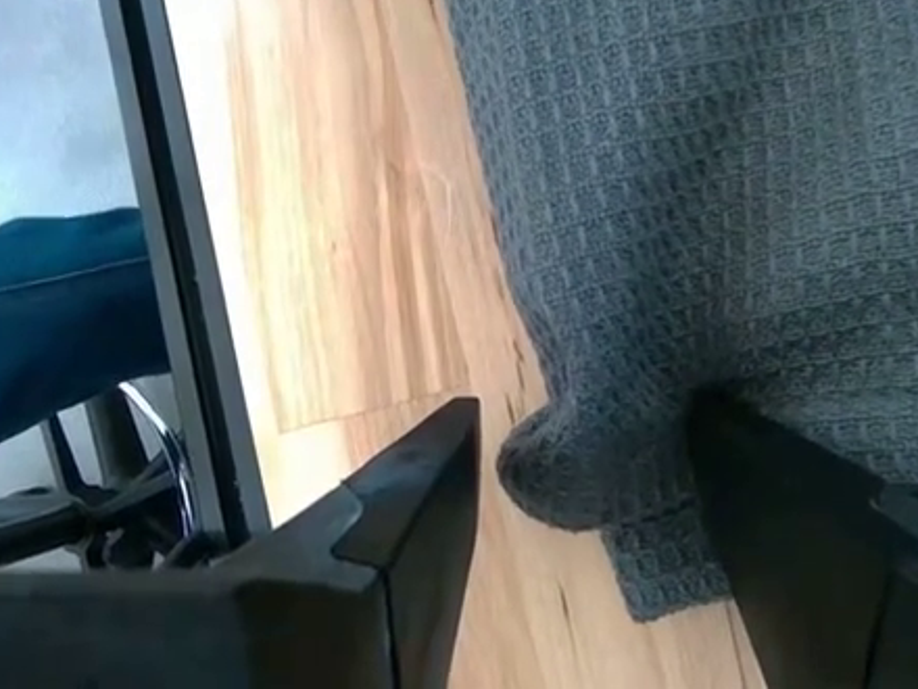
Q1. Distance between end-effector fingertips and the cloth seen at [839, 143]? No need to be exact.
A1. About 5 cm

